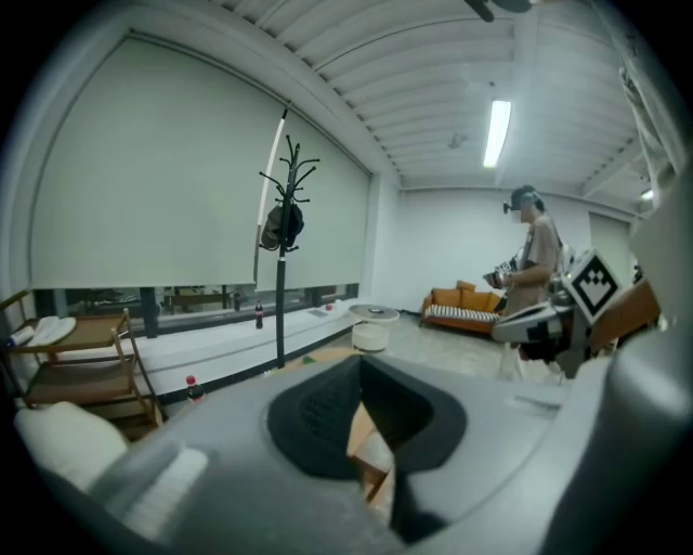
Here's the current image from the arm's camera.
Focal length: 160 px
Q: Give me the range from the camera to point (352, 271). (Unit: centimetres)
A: Approximately 238.8 cm.
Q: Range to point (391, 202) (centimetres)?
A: Approximately 277.7 cm.
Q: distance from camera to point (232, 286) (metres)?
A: Approximately 1.194 m.
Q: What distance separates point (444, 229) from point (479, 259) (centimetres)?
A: Approximately 82.1 cm.
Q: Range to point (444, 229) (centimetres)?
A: Approximately 272.0 cm.
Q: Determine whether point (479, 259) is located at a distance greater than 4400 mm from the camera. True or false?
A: False.
